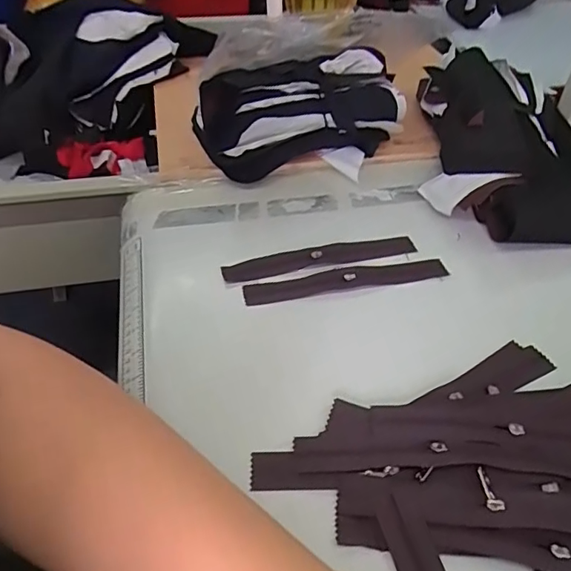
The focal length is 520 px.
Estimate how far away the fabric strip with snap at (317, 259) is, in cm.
49.3
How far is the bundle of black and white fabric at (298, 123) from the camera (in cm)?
60.1
